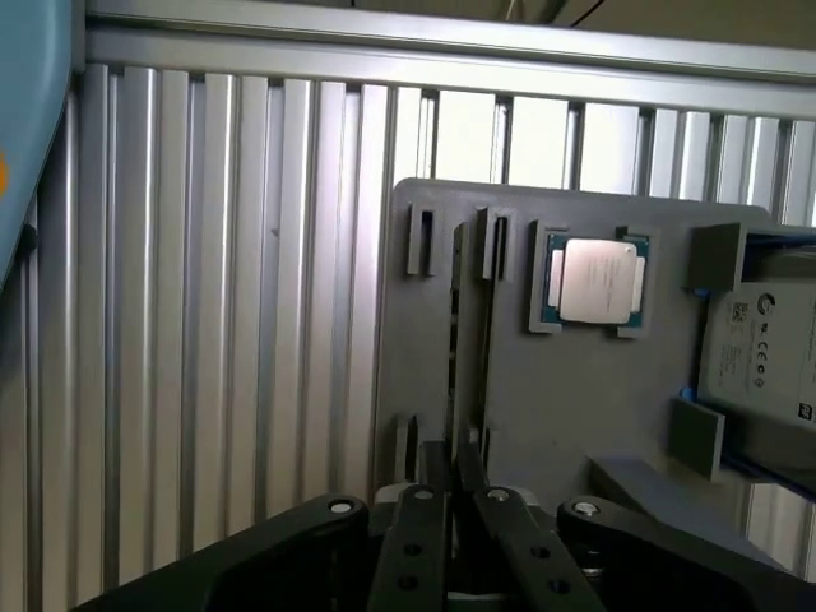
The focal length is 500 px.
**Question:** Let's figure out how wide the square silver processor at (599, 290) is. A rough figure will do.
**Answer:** Something like 4 centimeters.

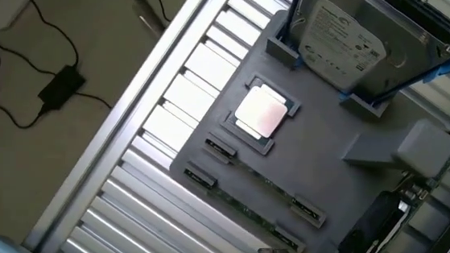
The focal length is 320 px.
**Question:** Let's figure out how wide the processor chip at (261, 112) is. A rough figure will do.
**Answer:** Something like 4 centimeters.

